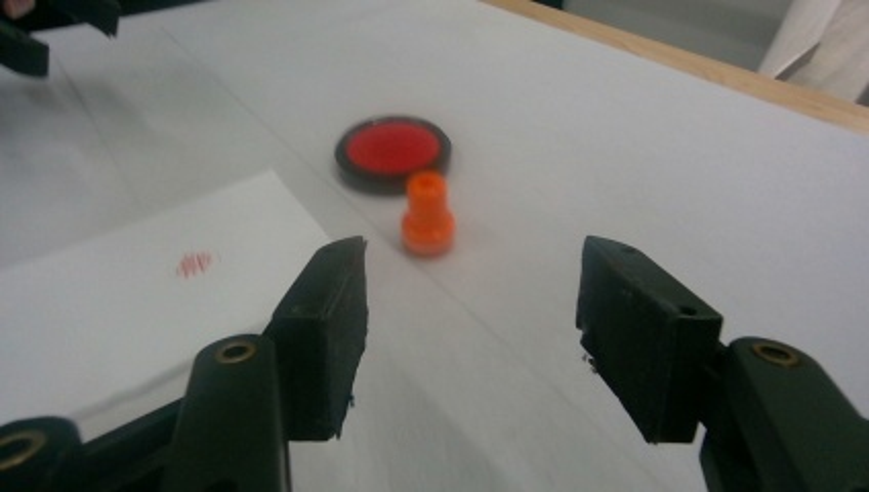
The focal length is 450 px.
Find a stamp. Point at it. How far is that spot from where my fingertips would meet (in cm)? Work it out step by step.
Where the fingertips would meet: at (469, 271), depth ≈ 11.2 cm
Stamp: at (427, 214), depth ≈ 20.3 cm
Forward = object depth - fingertip depth = 20.3 - 11.2 = 9.1 cm
Right of the fingertips ≈ -1.2 cm
Down from the fingertips ≈ -2.1 cm
Straight-line distance = √(forward² + right² + down²) = √(9.1² + (-1.2)² + (-2.1)²) = 9.4 cm
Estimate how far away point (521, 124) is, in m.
0.31
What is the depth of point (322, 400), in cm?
7.3
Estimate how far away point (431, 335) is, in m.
0.19
